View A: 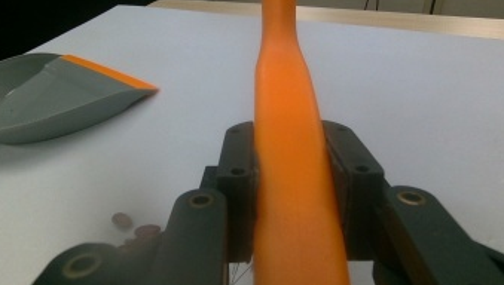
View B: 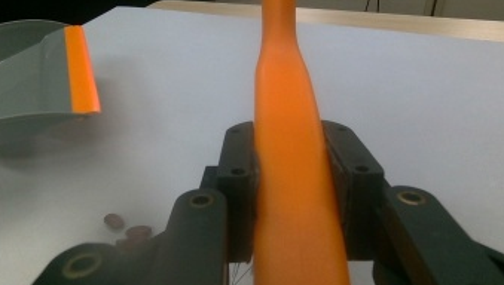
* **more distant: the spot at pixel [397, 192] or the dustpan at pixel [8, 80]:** dustpan at pixel [8, 80]
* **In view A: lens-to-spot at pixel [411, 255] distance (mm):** 57
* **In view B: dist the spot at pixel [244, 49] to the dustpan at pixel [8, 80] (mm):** 256
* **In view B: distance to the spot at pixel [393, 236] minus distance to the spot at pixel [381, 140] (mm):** -167
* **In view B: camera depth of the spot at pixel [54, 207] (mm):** 226
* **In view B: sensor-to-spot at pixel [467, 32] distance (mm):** 369
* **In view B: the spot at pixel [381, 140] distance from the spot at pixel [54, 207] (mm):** 234
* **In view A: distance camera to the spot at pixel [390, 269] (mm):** 68
